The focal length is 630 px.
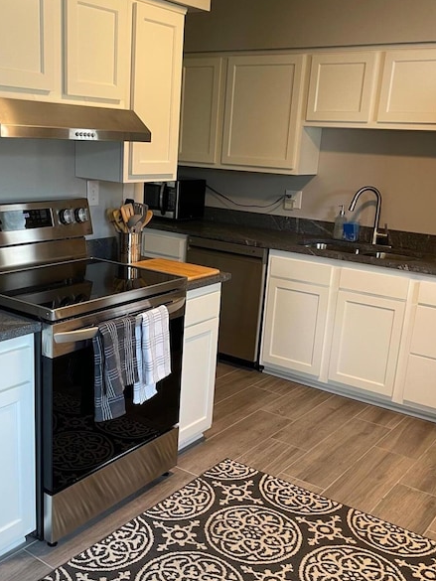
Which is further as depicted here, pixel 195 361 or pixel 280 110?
pixel 280 110

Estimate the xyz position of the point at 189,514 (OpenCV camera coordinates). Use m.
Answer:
(-0.12, 0.94, 2.62)

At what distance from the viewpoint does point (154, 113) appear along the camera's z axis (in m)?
3.00

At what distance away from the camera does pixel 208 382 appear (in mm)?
3167

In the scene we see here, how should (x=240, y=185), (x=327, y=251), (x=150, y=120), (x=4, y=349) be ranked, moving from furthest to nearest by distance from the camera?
1. (x=240, y=185)
2. (x=327, y=251)
3. (x=150, y=120)
4. (x=4, y=349)

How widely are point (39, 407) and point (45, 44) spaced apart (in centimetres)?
137

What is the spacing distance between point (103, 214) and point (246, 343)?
154 cm

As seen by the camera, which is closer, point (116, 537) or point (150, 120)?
point (116, 537)

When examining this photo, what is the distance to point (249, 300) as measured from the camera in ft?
13.8

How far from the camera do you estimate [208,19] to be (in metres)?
4.45

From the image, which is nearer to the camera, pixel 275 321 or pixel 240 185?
pixel 275 321

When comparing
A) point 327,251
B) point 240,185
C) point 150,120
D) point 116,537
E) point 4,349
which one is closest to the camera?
point 4,349

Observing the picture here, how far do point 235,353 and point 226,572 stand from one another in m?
2.16

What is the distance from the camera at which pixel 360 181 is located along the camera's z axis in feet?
14.3

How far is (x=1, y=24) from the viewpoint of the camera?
2.23m

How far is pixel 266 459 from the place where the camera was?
10.4 ft

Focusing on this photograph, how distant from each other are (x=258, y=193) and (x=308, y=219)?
469 millimetres

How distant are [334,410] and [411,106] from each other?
73.0 inches

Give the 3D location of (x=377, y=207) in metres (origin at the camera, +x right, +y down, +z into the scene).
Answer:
(1.07, -0.56, 4.29)

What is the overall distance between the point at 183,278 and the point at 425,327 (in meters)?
1.62

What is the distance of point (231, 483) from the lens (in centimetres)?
290

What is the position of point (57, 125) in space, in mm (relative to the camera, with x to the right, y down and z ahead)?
(-608, -622, 2363)

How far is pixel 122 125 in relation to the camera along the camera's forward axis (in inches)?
106
